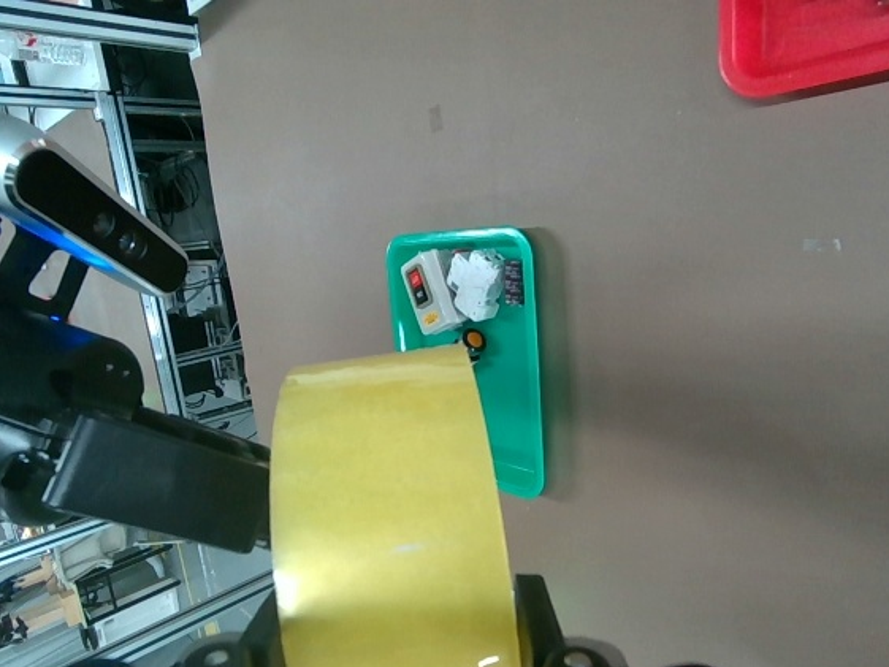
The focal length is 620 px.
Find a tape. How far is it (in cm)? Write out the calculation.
Position in the image: (389, 553)
Endpoints: (275, 571), (504, 541)
Size in the image = √((504 - 275)² + (571 - 541)²) = 231 px
Real size ≈ 4.7 cm
Distance = focal length · real size / size in the image = 620 · 4.7 / 231 = 12.6 cm
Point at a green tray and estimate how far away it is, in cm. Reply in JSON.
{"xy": [509, 363], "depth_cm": 77.2}
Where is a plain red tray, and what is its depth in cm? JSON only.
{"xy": [780, 46], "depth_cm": 48.1}
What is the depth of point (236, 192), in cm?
122.1
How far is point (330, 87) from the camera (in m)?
0.921
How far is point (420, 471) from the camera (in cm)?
12.7
